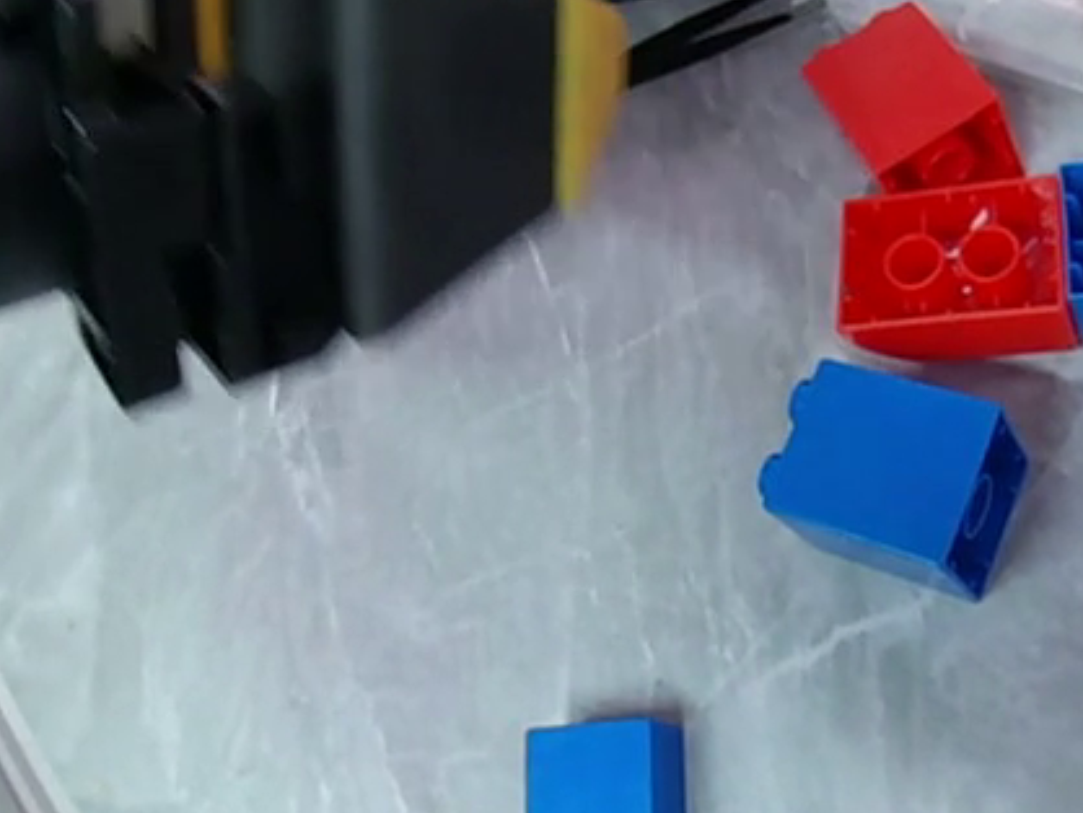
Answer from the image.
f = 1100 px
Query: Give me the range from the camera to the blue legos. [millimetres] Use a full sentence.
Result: Relative to the camera, the blue legos sits at a depth of 197 millimeters.
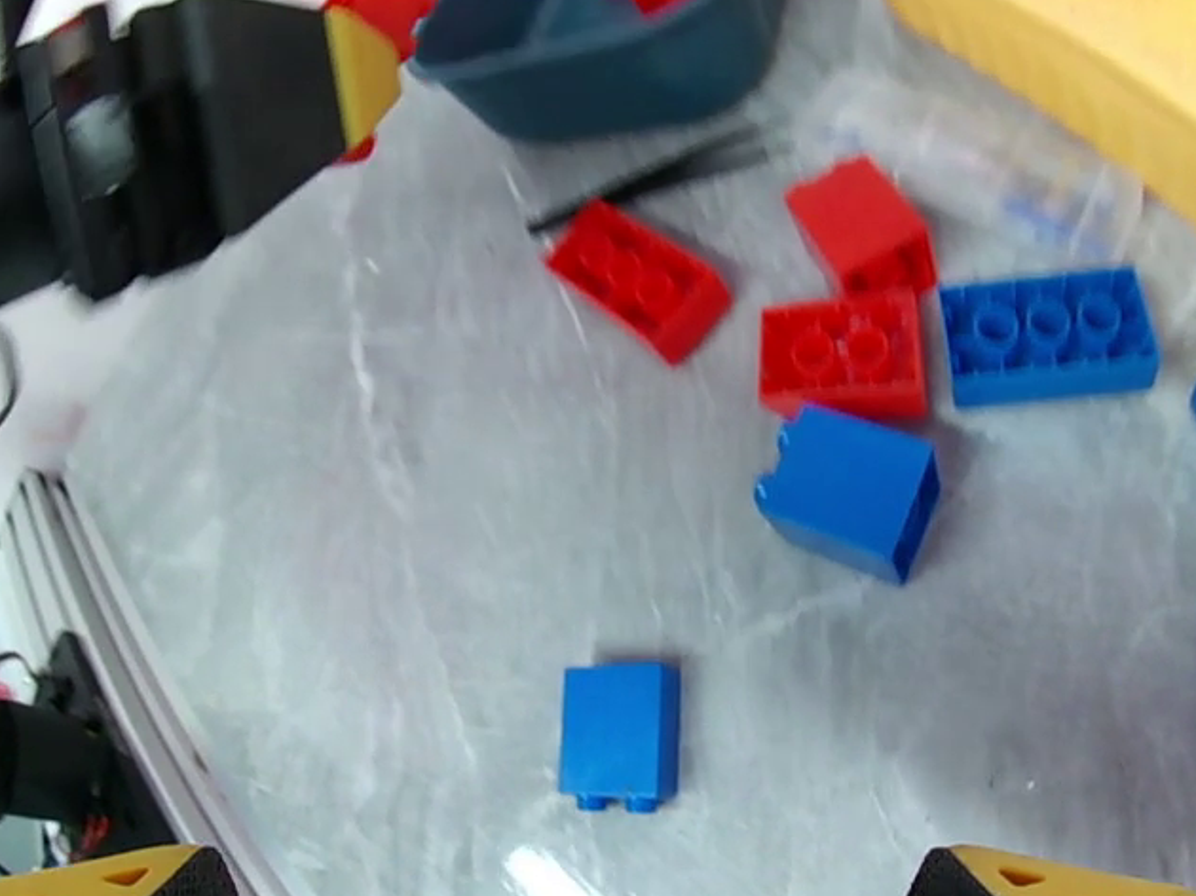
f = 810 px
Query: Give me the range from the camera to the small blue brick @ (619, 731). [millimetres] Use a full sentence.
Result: Relative to the camera, the small blue brick @ (619, 731) sits at a depth of 219 millimeters.
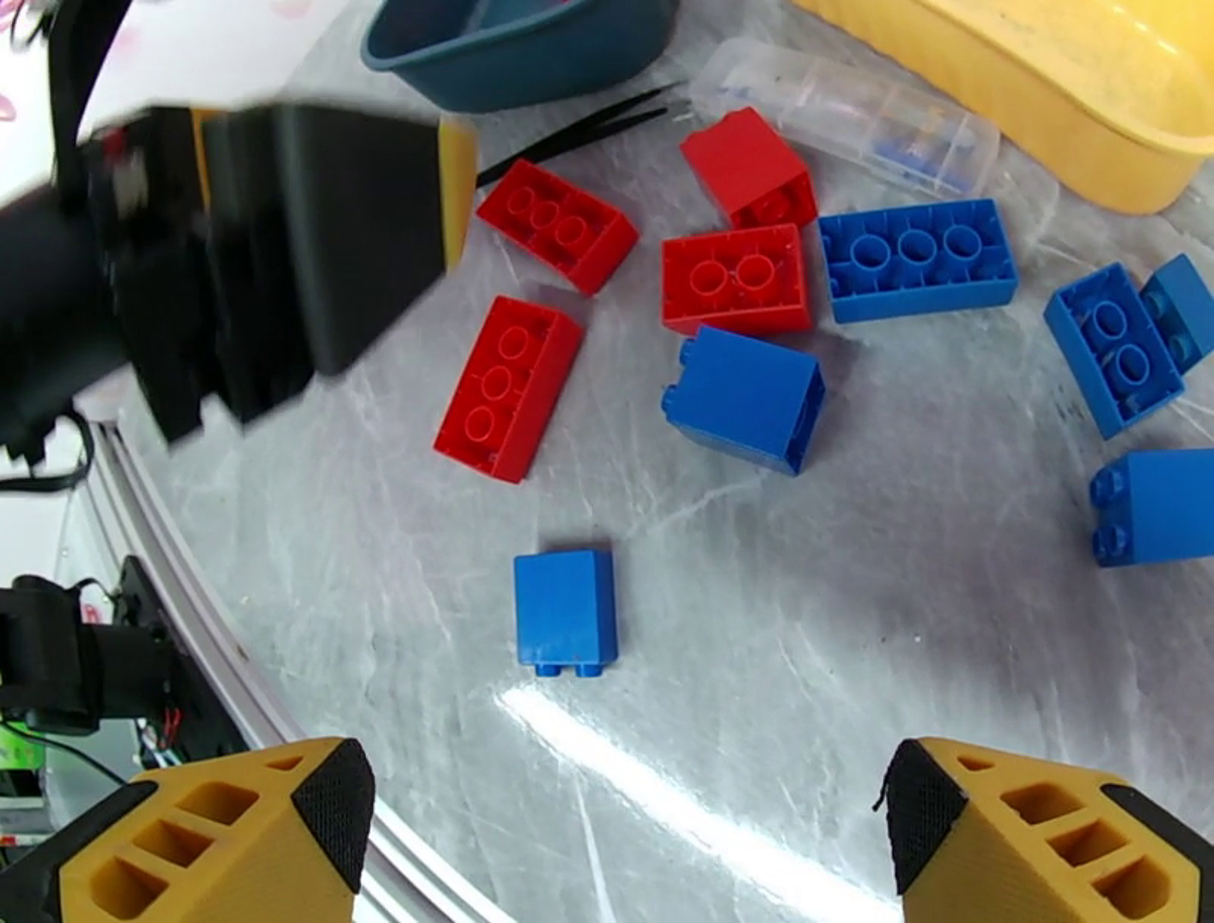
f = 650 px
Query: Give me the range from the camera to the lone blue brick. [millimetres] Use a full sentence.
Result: Relative to the camera, the lone blue brick sits at a depth of 210 millimeters.
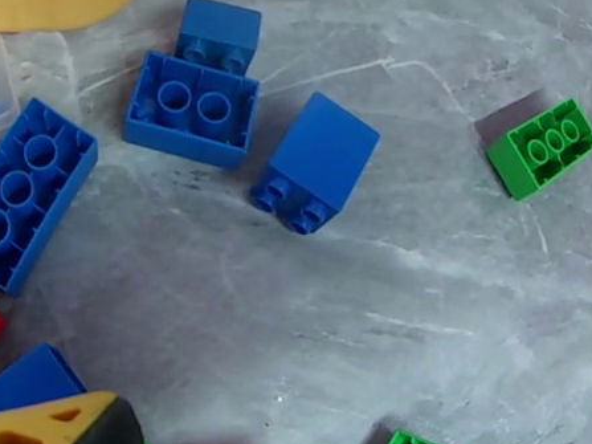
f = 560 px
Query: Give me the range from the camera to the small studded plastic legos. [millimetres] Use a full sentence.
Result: Relative to the camera, the small studded plastic legos sits at a depth of 207 millimeters.
